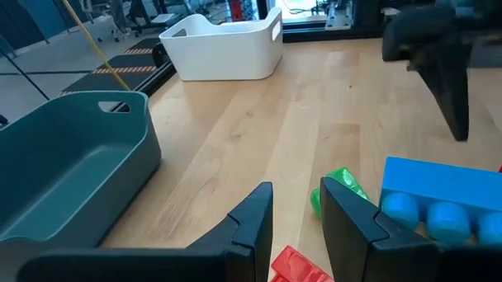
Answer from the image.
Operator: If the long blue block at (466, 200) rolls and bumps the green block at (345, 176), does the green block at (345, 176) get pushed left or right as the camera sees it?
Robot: Left.
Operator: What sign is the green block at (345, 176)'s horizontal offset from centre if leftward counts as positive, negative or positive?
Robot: Negative.
